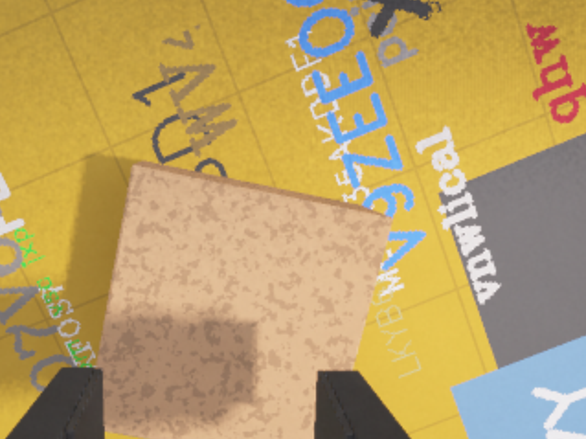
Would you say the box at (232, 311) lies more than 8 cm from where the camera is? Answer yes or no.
Yes.
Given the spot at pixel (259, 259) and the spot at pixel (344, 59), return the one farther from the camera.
The spot at pixel (344, 59).
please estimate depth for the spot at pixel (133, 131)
Approximately 17.0 cm.
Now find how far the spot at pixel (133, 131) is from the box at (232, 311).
Approximately 6.7 cm.
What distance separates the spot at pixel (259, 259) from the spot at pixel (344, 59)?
Approximately 7.2 cm.
